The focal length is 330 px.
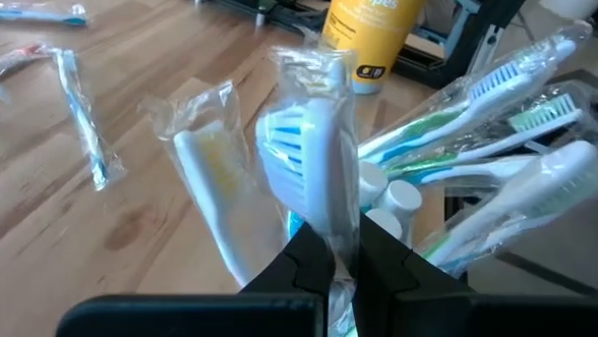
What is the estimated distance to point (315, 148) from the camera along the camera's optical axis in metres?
0.08

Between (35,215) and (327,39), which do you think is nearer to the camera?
(35,215)

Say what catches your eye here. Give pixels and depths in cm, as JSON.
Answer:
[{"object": "wrapped blue-and-white toothbrush", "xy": [304, 159], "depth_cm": 8.2}]

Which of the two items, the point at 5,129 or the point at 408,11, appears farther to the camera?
the point at 408,11

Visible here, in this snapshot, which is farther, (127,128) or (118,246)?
(127,128)

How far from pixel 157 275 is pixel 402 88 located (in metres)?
0.42

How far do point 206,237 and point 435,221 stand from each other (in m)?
0.22

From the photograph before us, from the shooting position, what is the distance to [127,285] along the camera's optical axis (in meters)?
0.22

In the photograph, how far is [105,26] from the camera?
0.42m

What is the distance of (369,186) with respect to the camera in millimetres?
195

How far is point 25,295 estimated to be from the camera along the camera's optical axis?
0.665ft

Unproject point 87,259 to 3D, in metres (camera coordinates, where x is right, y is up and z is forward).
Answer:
(-0.146, -0.063, 0.226)

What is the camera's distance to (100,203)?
256mm

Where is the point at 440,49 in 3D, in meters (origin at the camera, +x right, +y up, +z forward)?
(0.263, 0.221, 0.607)

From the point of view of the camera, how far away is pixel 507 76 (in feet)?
0.58

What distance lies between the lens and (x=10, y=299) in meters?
0.20

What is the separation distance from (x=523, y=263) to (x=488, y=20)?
4.648ft

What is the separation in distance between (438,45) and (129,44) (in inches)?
20.84
